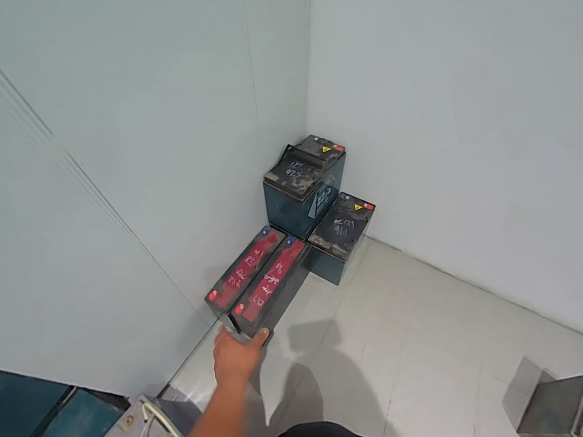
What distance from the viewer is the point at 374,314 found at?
2.650 ft

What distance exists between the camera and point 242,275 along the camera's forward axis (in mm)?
693

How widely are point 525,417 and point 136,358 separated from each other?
917 mm

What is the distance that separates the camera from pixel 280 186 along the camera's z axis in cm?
64.3

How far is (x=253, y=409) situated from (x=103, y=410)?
33.5cm

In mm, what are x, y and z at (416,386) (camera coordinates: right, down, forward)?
(328, 441, 698)

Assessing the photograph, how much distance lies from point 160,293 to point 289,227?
0.37m

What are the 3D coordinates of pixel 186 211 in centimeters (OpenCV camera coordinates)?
(-25.0, -1.7, 63.0)

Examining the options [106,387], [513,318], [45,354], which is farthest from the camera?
[513,318]

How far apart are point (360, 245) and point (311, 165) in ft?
1.32

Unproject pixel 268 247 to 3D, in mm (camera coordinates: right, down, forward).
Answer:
(-64, 80, 741)

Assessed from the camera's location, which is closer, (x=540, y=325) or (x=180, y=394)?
(x=180, y=394)

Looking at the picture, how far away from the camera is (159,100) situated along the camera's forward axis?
544 millimetres

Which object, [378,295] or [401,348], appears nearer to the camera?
[401,348]

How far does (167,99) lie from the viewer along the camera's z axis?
0.55 m

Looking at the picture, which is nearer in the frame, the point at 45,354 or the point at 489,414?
the point at 45,354

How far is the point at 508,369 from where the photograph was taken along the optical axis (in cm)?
71.5

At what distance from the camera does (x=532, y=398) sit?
2.226 feet

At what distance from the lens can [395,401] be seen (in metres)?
0.68

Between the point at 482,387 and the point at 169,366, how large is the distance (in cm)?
78.8

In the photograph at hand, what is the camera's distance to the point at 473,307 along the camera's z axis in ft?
2.63

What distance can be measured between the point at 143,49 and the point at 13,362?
53.2 cm

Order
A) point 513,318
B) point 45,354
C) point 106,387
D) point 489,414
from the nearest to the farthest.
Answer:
point 45,354 → point 106,387 → point 489,414 → point 513,318
